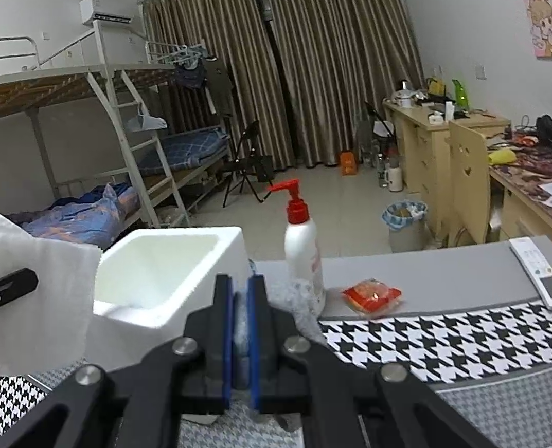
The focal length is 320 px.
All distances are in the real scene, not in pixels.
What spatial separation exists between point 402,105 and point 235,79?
2139mm

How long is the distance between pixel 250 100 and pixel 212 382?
13.046ft

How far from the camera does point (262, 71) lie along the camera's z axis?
11.554 feet

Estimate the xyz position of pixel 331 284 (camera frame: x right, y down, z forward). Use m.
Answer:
(0.092, 0.100, 0.505)

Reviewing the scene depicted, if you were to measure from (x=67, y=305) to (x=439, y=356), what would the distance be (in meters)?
0.396

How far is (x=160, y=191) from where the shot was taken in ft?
7.407

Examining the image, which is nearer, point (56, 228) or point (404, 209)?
point (56, 228)

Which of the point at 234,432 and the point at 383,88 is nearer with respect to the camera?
the point at 234,432

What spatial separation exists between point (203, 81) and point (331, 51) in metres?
1.543

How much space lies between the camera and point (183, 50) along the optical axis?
278.6 cm

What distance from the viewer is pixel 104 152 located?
2.932 m

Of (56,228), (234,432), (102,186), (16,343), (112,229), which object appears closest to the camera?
(16,343)

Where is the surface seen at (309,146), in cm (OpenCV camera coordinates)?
(42.3, -95.2, 380.2)

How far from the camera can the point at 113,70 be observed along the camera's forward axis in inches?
70.53

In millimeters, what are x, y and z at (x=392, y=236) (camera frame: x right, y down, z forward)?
(699, 79, 1798)

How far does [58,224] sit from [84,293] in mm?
1518

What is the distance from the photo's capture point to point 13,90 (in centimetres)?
122.6

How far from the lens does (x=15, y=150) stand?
185.1cm

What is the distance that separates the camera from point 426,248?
1806 millimetres

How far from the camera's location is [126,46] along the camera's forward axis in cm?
320.2

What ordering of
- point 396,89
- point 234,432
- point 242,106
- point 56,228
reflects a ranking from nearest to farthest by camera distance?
1. point 234,432
2. point 56,228
3. point 396,89
4. point 242,106

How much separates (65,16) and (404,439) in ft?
12.274

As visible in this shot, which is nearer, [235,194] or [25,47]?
[25,47]
